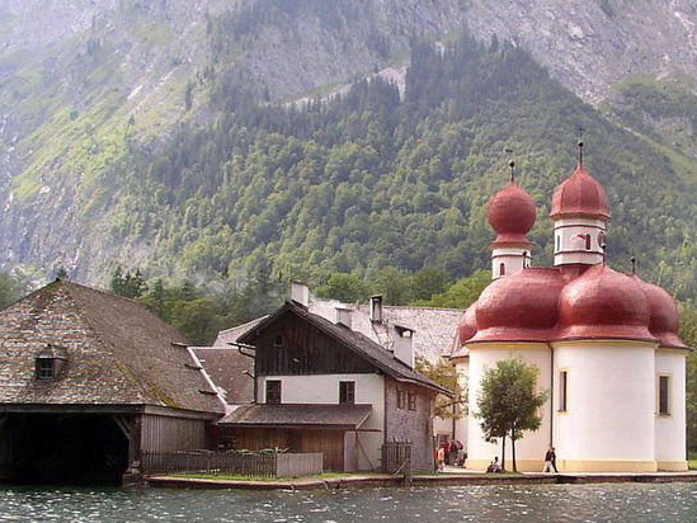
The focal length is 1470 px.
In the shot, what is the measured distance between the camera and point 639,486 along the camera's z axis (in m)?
66.6

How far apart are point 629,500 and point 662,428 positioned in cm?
2563

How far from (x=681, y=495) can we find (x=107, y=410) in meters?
23.1

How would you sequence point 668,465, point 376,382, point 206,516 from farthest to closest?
point 668,465 → point 376,382 → point 206,516

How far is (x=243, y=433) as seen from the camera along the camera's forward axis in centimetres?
6686

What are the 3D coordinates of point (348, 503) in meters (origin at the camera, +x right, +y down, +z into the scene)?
(0.00, 8.13, 49.68)

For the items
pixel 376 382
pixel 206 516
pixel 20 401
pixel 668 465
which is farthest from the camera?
pixel 668 465

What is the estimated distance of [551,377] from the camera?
80.0m

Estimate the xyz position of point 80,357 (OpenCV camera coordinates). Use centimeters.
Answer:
(-1068, 382, 5883)

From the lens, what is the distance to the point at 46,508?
45.1 metres

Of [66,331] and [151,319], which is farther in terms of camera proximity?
[151,319]

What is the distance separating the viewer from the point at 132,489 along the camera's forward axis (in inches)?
2182

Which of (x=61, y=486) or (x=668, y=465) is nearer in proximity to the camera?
(x=61, y=486)

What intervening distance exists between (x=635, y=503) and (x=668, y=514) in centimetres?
572

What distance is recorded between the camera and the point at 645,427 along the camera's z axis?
77129 mm

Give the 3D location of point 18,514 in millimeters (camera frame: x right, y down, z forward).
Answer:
(-9488, 7280, 42472)

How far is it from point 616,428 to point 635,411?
131cm

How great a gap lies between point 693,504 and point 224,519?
20.2m

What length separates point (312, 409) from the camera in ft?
220

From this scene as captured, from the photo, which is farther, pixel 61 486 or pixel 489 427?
pixel 489 427

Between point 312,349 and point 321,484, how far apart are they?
38.5ft

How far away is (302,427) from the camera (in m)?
65.0

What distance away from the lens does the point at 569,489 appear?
209 feet
